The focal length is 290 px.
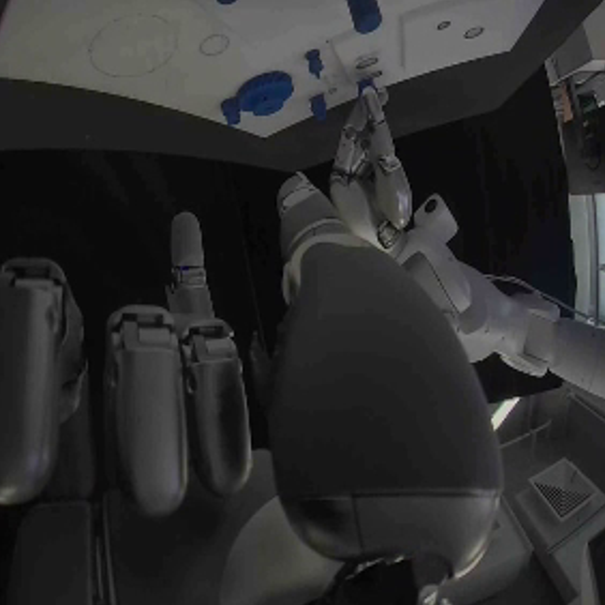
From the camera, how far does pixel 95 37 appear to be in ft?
0.38

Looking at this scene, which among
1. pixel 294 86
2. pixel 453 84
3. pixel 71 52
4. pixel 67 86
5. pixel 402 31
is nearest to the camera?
pixel 71 52

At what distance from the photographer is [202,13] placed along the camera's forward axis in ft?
0.47

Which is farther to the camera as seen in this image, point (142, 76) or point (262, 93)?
point (262, 93)

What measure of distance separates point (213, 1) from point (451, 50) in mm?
285

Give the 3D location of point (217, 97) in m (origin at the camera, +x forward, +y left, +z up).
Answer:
(0.258, 0.082, 0.170)

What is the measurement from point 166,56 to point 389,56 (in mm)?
229

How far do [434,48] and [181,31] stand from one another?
265 mm

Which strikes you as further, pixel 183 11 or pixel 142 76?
pixel 142 76

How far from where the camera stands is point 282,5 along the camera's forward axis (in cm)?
14.4

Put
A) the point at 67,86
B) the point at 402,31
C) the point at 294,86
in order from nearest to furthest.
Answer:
the point at 67,86
the point at 402,31
the point at 294,86

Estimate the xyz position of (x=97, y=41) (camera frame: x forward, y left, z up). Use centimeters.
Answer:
(12.0, 12.4, 13.4)

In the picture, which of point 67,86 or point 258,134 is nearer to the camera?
point 67,86

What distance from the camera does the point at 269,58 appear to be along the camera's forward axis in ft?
0.74

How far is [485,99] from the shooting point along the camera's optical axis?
19.42 inches

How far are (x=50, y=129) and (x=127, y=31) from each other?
132 mm

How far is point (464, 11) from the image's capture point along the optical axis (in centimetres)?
19.0

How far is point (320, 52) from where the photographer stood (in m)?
0.24

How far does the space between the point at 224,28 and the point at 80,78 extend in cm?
11.1

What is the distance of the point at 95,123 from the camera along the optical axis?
0.685ft

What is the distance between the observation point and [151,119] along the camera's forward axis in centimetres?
25.1

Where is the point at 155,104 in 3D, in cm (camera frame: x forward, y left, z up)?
(22.7, 13.7, 15.5)

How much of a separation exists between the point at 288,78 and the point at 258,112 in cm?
4.8
